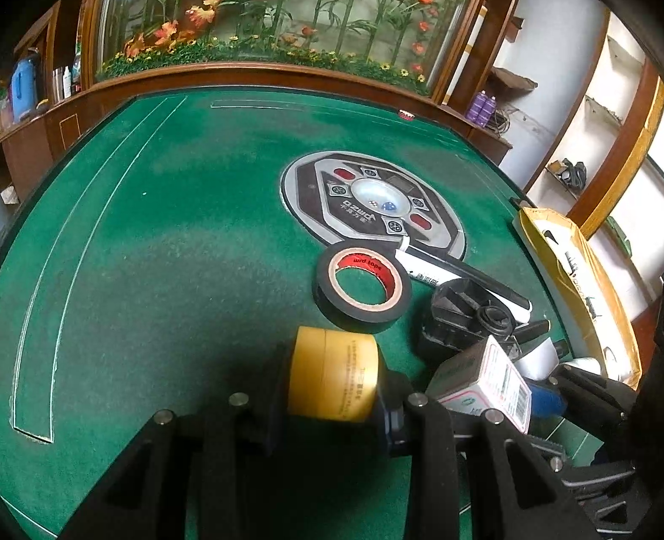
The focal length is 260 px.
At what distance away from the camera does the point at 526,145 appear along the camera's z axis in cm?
116.4

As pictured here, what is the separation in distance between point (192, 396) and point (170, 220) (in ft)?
0.416

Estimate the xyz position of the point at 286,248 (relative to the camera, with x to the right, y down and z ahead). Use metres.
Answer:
(-0.031, -0.015, 0.174)

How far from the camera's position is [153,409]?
0.089 meters

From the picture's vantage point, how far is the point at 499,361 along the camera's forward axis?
9.2 centimetres

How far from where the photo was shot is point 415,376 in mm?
136

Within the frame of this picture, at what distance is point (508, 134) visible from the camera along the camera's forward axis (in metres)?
1.263

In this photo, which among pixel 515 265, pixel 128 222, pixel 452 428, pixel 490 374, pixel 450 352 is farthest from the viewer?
pixel 515 265

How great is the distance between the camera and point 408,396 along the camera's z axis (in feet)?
0.254

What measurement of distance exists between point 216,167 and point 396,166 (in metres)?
0.215

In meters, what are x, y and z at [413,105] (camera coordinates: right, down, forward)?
(0.435, -0.877, 1.139)

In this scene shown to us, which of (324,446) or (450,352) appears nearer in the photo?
(324,446)

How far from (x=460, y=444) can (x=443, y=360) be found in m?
0.076

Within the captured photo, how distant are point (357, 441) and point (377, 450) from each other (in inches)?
0.46

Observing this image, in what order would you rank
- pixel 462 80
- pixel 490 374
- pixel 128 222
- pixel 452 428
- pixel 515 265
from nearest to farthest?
pixel 452 428, pixel 490 374, pixel 128 222, pixel 515 265, pixel 462 80

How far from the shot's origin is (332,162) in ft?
0.886

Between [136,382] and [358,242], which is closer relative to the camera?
[136,382]

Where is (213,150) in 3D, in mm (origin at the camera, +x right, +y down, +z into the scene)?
(-126, -129, 238)

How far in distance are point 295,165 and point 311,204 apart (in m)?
0.066

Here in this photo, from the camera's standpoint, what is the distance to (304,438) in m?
0.102

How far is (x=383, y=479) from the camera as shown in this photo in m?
0.095

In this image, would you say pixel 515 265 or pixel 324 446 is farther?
pixel 515 265

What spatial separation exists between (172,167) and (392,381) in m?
0.254
